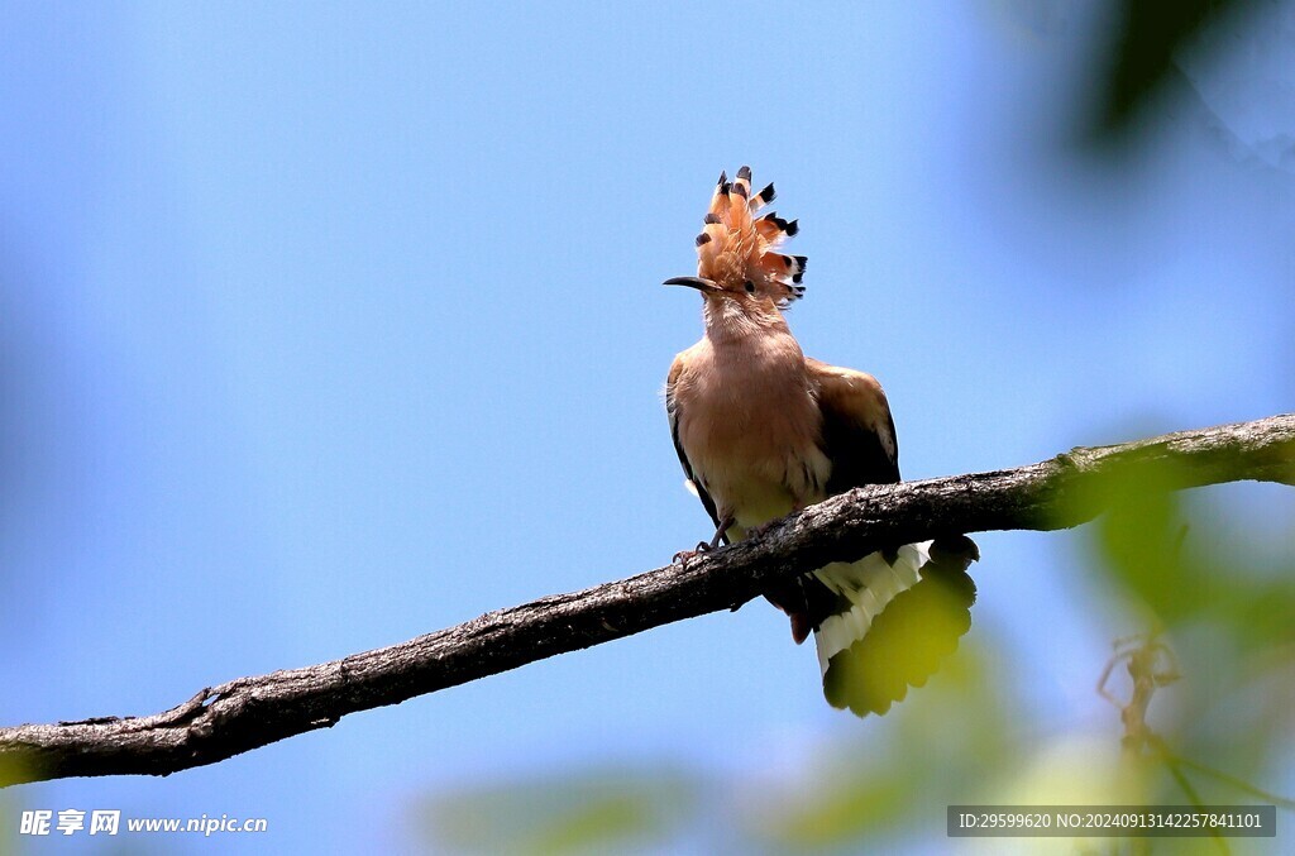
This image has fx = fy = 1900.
- Is the separation between the hoopoe bird and the camera under 1900 mm? Answer yes or no.
= Yes
- Point (1195, 562) — depth in millimeters? Leave out the unit.
= 379
- ok so point (698, 431) and point (1006, 505), which one is further away from the camera in this shot
= point (698, 431)
- Camera-to-point (921, 515) range in millimeters? Leave out the unit.
= 711
